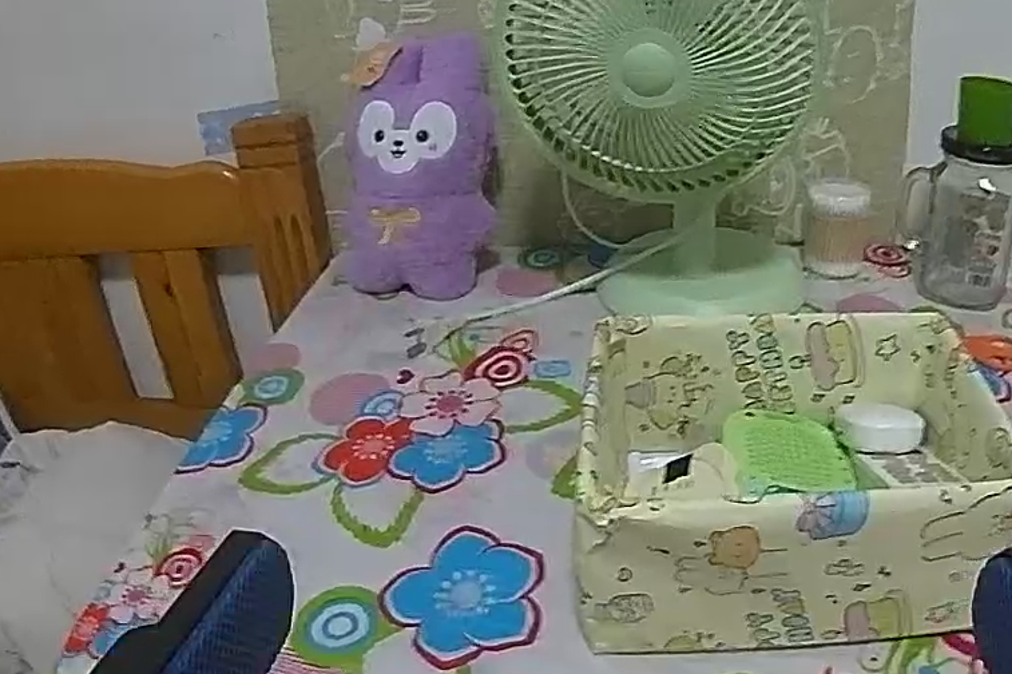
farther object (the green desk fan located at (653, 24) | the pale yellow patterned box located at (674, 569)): The green desk fan
